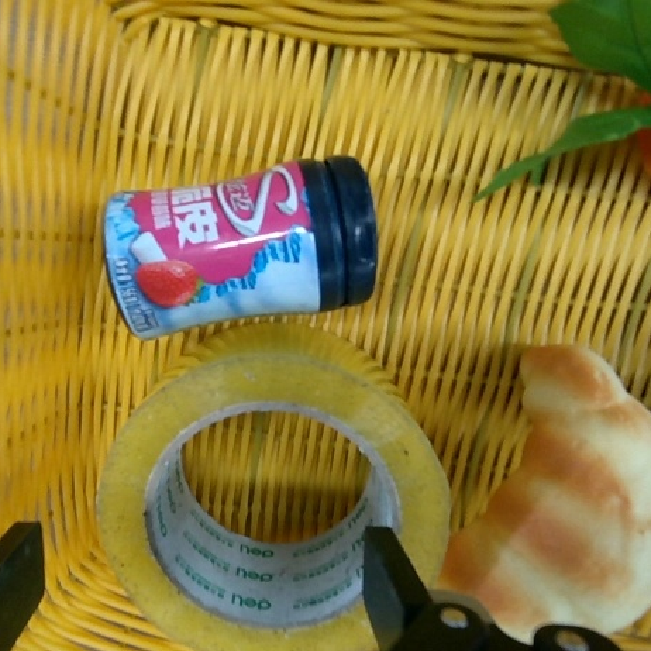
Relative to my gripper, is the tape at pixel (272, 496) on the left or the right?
Right.
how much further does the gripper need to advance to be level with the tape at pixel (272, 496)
6 centimeters.
